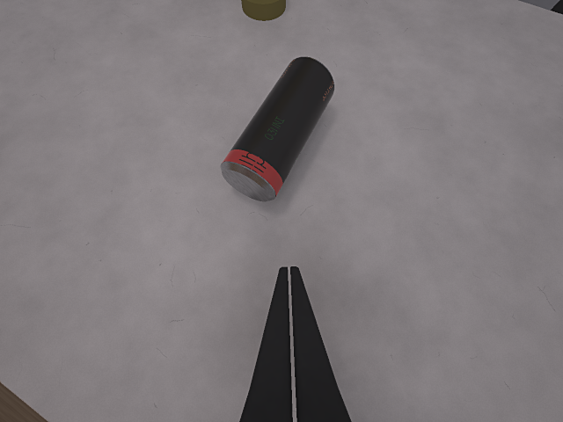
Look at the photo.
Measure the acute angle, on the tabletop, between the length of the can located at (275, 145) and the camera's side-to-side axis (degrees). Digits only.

63

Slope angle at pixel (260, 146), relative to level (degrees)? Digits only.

5

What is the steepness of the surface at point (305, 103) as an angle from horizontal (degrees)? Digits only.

33

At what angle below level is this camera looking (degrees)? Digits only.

70

